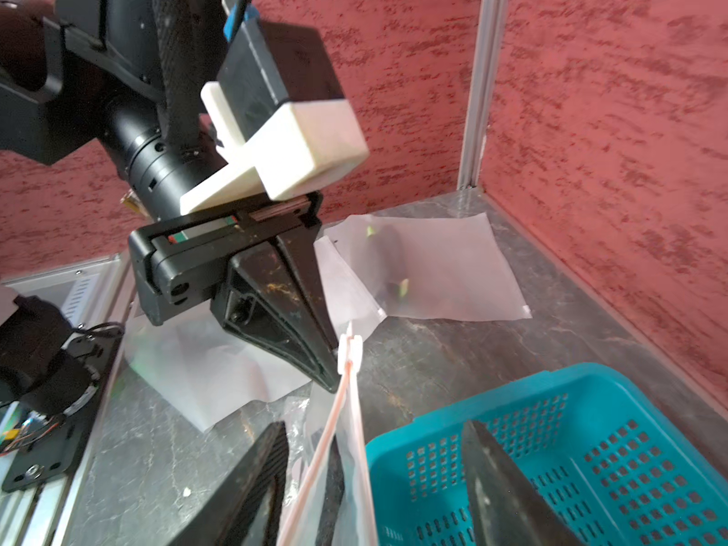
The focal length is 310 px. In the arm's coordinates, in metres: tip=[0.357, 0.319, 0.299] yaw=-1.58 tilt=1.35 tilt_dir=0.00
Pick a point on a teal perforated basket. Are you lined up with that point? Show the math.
Teal perforated basket: at (617, 471)
Going straight down, the gripper lands: below the image
Gap right in the image ≈ 0.221 m
Gap up in the image ≈ 0.070 m
Image right, in the arm's axes = (cos(yaw), sin(yaw)) = (cos(-1.58), sin(-1.58)) = (-0.009, -1.000)
Image up, in the arm's axes = (-sin(yaw), cos(yaw)) = (1.000, -0.009)
Move = gap right * image right + gap up * image up = 0.221 * (-0.009, -1.000) + 0.070 * (1.000, -0.009) = (0.068, -0.222) m
Target = tip + move = (0.357, 0.319) + (0.068, -0.222) = (0.425, 0.097) m
Distance to move = sqrt(0.068^2 + (-0.222)^2) = 0.232 m
Lined up (within 0.02 m)? 0.232 >= 0.02, so no
